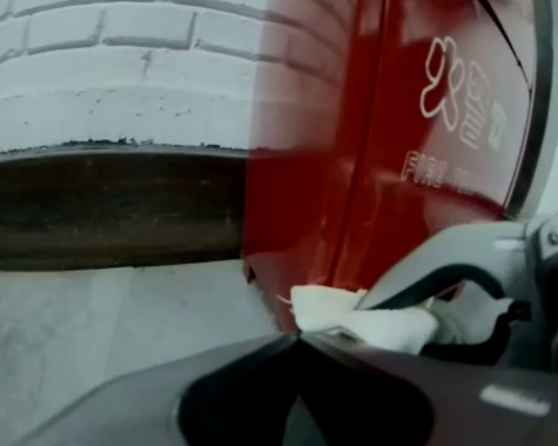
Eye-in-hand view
Query: Taking 7.4in as the threshold, is the point at (462, 153) beyond it from the camera? (yes/no)
Result: No.
Query: Depth reading at the point at (227, 214) in inches? Answer in a sentence.
Result: The point at (227, 214) appears at a camera distance of 11.1in.
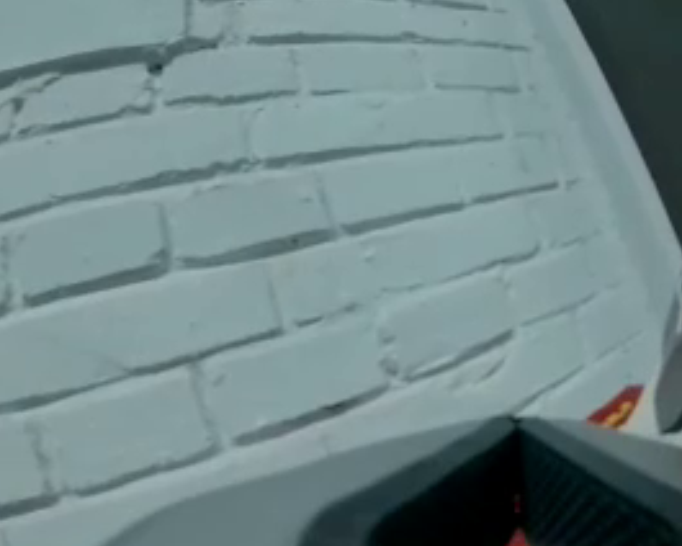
Query: Taking 6.5in as the threshold, is the point at (384, 94) beyond it from the camera? (yes/no)
Result: Yes.
Query: Depth reading at the point at (634, 199) in inches? Answer in a sentence.
Result: The point at (634, 199) appears at a camera distance of 13.7in.
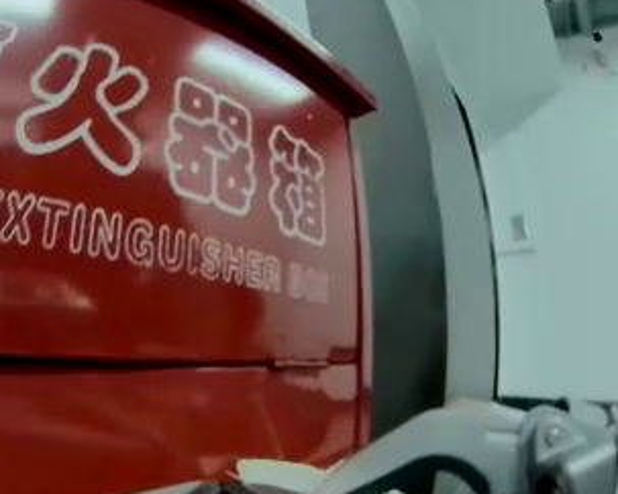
Query: Taking 7.5in as the threshold, is the point at (64, 90) beyond it from the camera? (yes/no)
Result: No.
Query: Depth reading at the point at (3, 241) in inches? Answer in a sentence.
Result: The point at (3, 241) appears at a camera distance of 2.5in.
